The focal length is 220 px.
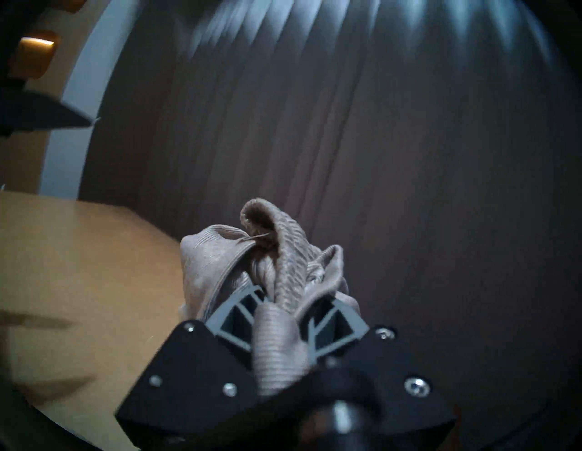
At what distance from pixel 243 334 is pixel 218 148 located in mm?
1436

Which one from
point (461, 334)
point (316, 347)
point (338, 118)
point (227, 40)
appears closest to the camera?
point (316, 347)

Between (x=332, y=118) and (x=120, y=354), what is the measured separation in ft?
3.534

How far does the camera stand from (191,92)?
62.50 inches

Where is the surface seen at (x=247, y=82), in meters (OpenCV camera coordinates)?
(-0.251, -0.869, 1.291)

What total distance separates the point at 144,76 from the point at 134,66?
120 mm

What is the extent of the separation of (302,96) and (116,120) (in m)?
1.519

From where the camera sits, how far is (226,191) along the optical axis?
1.291m

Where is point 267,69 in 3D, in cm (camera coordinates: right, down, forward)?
(-11.9, -90.8, 121.7)

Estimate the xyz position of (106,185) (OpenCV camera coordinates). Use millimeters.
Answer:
(-1487, -315, 1634)

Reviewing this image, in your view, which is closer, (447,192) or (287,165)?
(447,192)

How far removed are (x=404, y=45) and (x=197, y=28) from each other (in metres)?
1.869

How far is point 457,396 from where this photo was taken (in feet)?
2.227

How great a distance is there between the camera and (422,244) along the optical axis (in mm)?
800

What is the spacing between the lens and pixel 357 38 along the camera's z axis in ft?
3.107

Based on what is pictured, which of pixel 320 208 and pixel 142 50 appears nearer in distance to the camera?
pixel 320 208

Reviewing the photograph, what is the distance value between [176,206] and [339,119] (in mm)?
1225

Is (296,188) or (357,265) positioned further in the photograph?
(296,188)

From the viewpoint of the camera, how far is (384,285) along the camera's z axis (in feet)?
2.809

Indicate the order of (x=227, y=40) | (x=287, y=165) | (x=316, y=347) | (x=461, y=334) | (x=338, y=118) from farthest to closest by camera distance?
(x=227, y=40)
(x=287, y=165)
(x=338, y=118)
(x=461, y=334)
(x=316, y=347)

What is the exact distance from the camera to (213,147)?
1384 mm

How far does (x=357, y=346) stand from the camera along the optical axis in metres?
0.069

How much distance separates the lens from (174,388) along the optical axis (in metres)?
0.051
